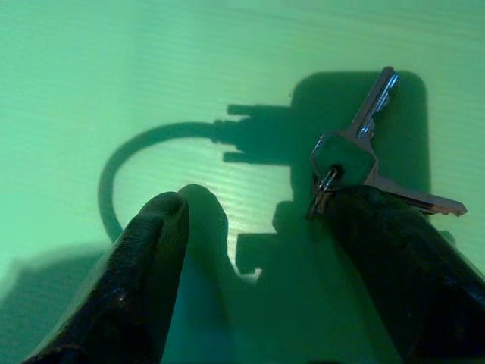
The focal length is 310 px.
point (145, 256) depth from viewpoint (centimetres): 6.3
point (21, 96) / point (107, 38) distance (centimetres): 4.2
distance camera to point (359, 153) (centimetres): 10.8
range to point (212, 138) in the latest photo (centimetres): 11.4
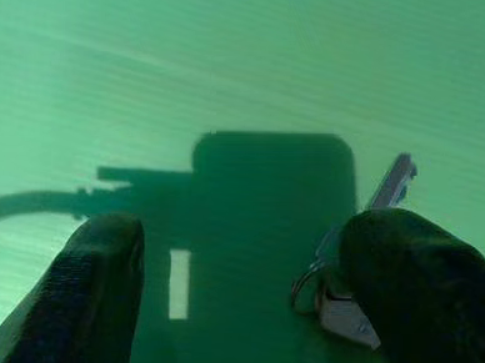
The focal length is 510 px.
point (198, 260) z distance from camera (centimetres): 12.6
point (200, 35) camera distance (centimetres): 14.2
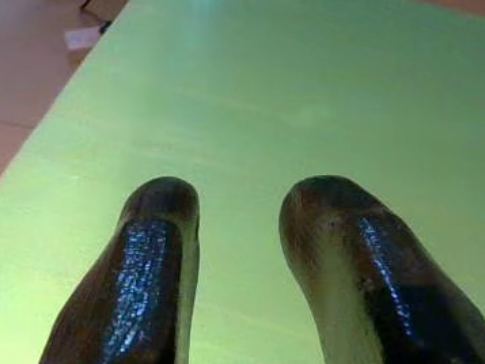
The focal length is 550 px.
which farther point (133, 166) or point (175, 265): point (133, 166)
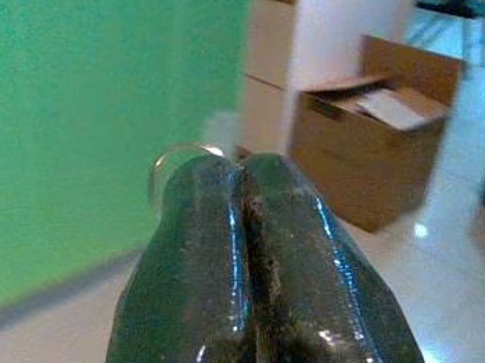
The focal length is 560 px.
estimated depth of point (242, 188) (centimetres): 8.2
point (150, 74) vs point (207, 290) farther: point (150, 74)
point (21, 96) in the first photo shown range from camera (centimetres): 12.3
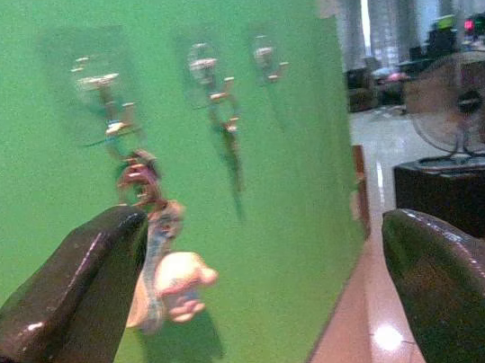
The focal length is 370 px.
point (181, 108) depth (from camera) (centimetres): 24.4
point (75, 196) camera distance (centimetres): 17.9
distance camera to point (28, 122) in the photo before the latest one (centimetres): 35.1
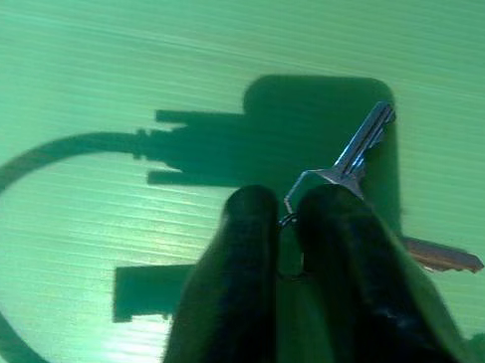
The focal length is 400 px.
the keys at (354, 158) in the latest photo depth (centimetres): 11.7
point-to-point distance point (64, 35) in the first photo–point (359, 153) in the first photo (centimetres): 12.5
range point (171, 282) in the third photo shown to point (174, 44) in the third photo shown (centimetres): 41.5
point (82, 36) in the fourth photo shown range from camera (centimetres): 35.3
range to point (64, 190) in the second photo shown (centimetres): 12.4
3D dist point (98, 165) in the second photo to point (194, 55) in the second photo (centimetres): 4.1
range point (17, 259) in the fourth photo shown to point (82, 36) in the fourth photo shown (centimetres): 16.4
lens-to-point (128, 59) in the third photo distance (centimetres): 43.7
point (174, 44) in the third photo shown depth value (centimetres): 45.8
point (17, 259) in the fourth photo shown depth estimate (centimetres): 38.9
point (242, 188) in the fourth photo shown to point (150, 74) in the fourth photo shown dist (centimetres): 34.1
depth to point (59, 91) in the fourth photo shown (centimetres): 35.7
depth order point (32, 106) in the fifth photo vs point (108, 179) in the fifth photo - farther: point (108, 179) in the fifth photo
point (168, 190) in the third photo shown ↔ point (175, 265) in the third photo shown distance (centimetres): 1.8
